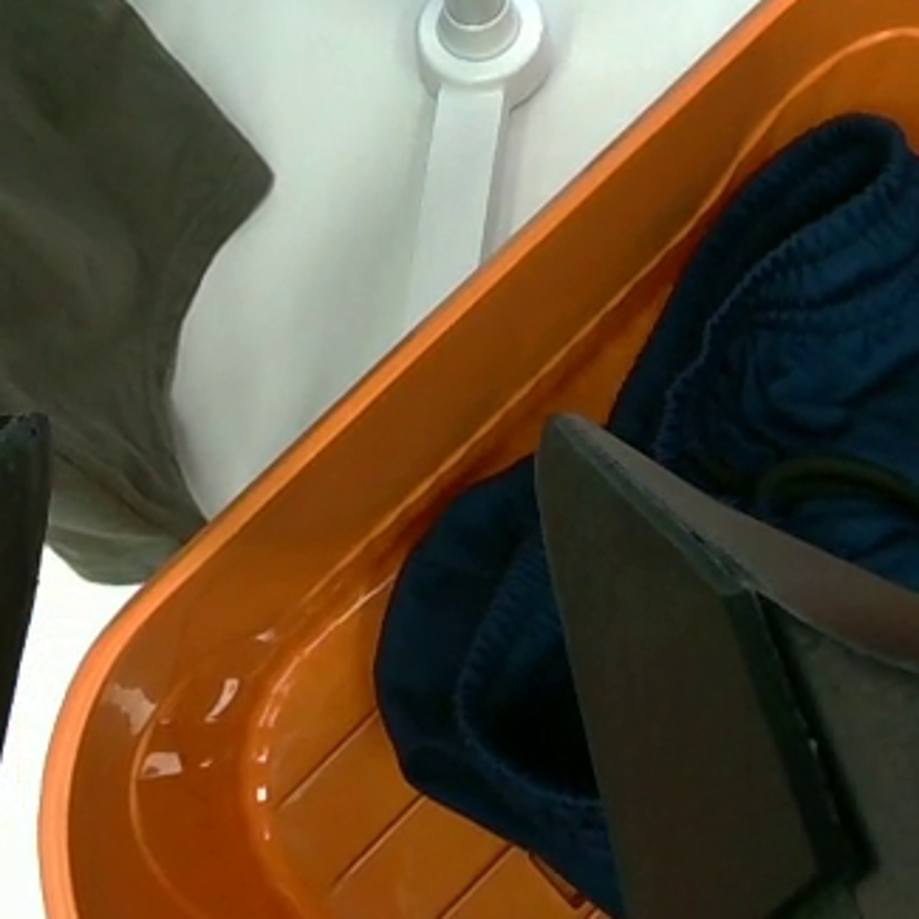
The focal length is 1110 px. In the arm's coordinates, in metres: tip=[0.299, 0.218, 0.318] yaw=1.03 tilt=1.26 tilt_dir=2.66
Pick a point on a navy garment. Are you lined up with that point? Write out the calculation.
Navy garment: pixel (846, 371)
Where the gripper would land, going straight down: (441, 620)
Error right in the picture ≈ 0.133 m
Error up in the picture ≈ 0.067 m
Picture right, in the arm's axes = (cos(yaw), sin(yaw)) = (cos(1.03), sin(1.03)) = (0.515, 0.857)
Picture up, in the arm's axes = (-sin(yaw), cos(yaw)) = (-0.857, 0.515)
Move = error right · picture right + error up · picture up = 0.133 · (0.515, 0.857) + 0.067 · (-0.857, 0.515) = (0.011, 0.148) m
Goal = tip + move = (0.299, 0.218) + (0.011, 0.148) = (0.310, 0.366) m
Length of the move = √(0.011² + 0.148²) = 0.148 m
Lined up (within 0.02 m)? 0.148 ≥ 0.02, so no
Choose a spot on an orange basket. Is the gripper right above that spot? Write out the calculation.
Orange basket: pixel (230, 821)
Where the gripper would land, going straight down: (441, 620)
Error right in the picture ≈ -0.075 m
Error up in the picture ≈ -0.063 m
Picture right, in the arm's axes = (cos(yaw), sin(yaw)) = (cos(1.03), sin(1.03)) = (0.515, 0.857)
Picture up, in the arm's axes = (-sin(yaw), cos(yaw)) = (-0.857, 0.515)
Move = error right · picture right + error up · picture up = -0.075 · (0.515, 0.857) + (-0.063) · (-0.857, 0.515) = (0.015, -0.097) m
Goal = tip + move = (0.299, 0.218) + (0.015, -0.097) = (0.314, 0.121) m
Length of the move = √(0.015² + (-0.097)²) = 0.098 m
Lined up (within 0.02 m)? 0.098 ≥ 0.02, so no
